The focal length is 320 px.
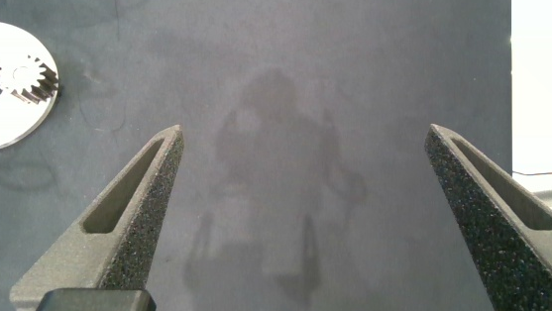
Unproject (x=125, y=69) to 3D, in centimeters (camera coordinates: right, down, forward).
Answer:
(-16.2, -9.2, 34.2)

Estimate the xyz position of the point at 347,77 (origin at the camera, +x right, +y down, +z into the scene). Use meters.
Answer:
(0.084, -0.092, 0.378)

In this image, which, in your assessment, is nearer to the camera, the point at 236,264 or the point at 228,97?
the point at 236,264

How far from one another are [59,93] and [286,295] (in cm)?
30.7

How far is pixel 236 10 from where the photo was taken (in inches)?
14.85

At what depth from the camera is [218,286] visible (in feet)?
1.012

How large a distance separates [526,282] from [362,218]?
275mm

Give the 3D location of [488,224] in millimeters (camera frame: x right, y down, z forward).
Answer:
(58, 19, 88)

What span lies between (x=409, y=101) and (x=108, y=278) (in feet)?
1.253

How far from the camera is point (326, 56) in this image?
0.381 m

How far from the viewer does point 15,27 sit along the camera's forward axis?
0.326m

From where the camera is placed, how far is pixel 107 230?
8.3cm

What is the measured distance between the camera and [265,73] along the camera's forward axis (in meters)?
0.365

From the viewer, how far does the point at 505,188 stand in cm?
9.2

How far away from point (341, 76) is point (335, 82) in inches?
0.44

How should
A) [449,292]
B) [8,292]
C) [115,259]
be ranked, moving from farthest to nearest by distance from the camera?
[449,292] > [8,292] > [115,259]

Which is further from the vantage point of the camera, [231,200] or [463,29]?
[463,29]

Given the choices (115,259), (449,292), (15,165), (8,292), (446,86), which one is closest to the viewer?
(115,259)

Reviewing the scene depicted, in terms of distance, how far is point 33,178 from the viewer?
0.305m

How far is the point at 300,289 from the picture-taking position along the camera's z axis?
0.319m

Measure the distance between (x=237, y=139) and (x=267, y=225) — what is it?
0.312 ft

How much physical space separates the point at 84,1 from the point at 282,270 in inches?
14.27
